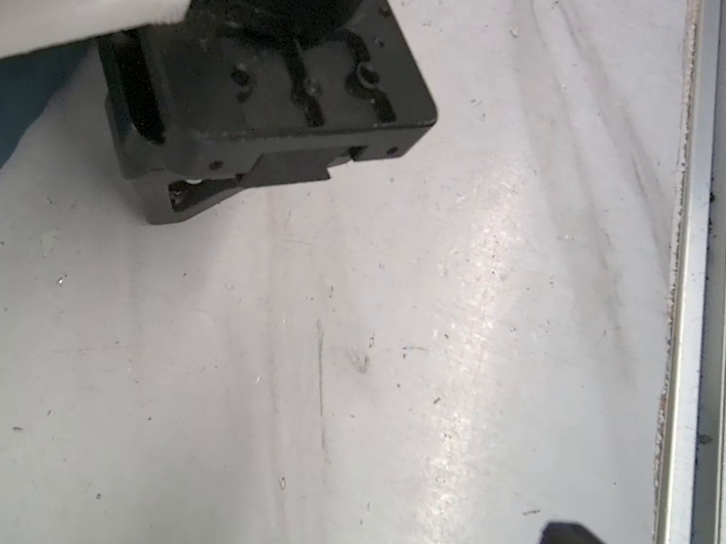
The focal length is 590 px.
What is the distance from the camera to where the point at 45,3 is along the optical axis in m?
0.097

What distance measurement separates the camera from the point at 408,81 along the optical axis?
138 millimetres

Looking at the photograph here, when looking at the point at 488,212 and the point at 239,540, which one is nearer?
the point at 239,540

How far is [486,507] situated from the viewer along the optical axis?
0.214m

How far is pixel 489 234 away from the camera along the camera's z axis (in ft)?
0.785

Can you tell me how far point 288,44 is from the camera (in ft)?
0.404

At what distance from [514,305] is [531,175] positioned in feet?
0.168

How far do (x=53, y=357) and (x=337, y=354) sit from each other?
0.312 ft

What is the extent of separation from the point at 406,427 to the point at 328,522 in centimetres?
3.9

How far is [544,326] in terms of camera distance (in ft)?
0.777

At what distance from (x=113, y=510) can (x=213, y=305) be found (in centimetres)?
6.7

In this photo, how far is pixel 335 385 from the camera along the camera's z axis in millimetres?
206

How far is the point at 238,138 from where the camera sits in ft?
0.367

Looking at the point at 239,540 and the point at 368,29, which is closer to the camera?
the point at 368,29

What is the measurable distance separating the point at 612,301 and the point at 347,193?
10.6cm

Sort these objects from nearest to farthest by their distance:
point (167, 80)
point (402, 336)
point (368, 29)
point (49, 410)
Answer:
point (167, 80)
point (368, 29)
point (49, 410)
point (402, 336)

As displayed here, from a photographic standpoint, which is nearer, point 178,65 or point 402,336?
point 178,65

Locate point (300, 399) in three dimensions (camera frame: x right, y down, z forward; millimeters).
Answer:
(-22, 39, 202)

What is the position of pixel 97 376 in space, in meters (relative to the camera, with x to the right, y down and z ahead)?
(-0.086, 0.032, 0.181)

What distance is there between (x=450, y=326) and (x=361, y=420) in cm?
4.6

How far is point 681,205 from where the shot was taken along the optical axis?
0.270m

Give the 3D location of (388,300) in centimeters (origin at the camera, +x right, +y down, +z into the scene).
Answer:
(0.7, 0.9, 22.0)

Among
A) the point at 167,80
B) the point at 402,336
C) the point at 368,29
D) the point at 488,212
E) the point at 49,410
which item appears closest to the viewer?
the point at 167,80
